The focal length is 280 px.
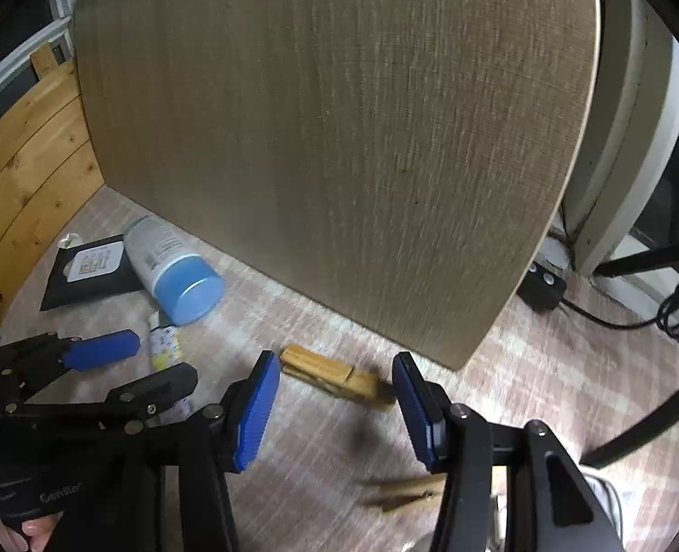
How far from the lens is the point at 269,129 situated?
9.9 centimetres

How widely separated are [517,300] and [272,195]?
140 mm

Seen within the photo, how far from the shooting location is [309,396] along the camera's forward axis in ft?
0.393

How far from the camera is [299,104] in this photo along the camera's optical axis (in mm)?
85

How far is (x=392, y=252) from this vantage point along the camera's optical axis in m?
0.103

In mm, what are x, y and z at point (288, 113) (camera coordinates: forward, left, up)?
(89, 18, 60)

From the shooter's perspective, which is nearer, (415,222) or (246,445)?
(246,445)

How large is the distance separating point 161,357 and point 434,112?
16.6cm

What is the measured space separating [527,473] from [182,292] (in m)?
0.162

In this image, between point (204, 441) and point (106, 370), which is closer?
point (204, 441)

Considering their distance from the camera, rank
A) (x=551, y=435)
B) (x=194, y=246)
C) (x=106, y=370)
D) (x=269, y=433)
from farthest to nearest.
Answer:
(x=194, y=246), (x=106, y=370), (x=269, y=433), (x=551, y=435)

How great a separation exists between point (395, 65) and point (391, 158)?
30 mm

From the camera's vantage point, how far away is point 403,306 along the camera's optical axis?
11.6cm

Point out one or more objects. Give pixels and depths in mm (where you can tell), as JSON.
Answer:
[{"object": "large upright wooden panel", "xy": [333, 163], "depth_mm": 94}, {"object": "wooden wall", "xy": [28, 153]}, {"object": "wooden clothespin", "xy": [333, 374], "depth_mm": 114}, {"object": "black stand leg", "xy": [643, 429]}]

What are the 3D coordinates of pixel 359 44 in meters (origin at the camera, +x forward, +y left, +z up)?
(0.062, -0.006, 0.068)

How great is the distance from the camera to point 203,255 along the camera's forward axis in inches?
7.14

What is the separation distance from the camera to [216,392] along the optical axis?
4.85 inches

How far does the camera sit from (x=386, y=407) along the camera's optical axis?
111mm
